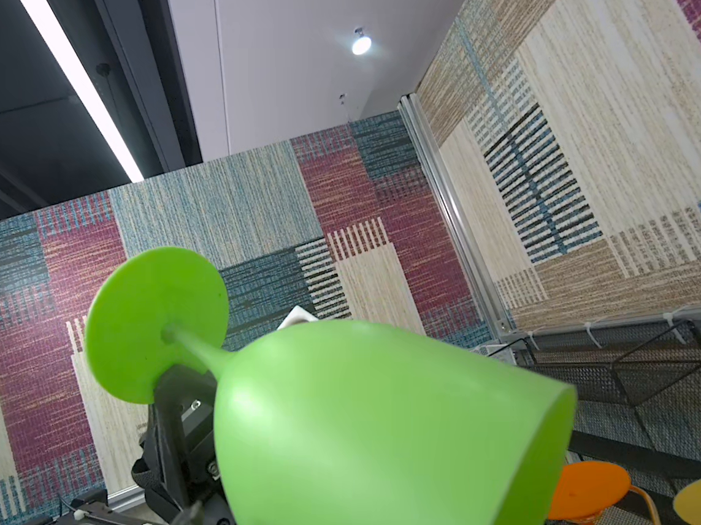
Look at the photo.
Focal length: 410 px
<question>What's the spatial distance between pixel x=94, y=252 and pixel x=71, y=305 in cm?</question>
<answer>10.4 cm</answer>
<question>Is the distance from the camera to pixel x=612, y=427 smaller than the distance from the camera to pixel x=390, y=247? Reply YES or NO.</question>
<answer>YES</answer>
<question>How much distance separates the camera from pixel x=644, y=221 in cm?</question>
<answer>59.8 cm</answer>
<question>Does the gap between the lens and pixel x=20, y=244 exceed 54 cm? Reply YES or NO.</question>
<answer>YES</answer>
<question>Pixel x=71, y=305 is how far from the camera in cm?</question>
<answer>72.5 cm</answer>
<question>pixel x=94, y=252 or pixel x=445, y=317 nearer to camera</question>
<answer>Pixel x=94, y=252</answer>
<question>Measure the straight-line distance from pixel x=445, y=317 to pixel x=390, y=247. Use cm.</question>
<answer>18.3 cm</answer>
